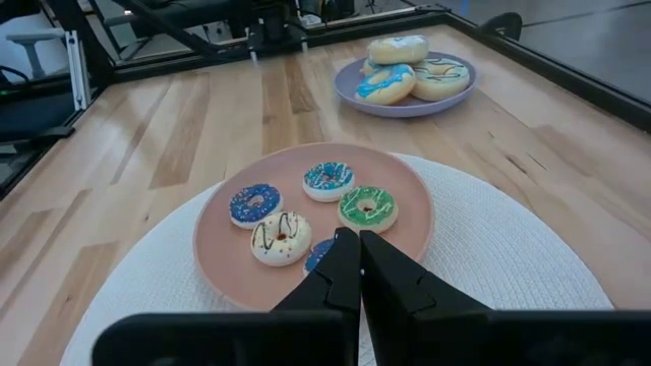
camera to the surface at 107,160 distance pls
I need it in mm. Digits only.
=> 435
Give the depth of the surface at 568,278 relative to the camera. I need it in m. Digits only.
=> 0.224
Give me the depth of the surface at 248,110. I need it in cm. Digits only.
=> 49.6
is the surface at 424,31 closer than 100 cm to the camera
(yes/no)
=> Yes
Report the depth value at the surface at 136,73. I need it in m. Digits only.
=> 0.670
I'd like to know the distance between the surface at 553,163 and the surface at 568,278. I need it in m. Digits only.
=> 0.141
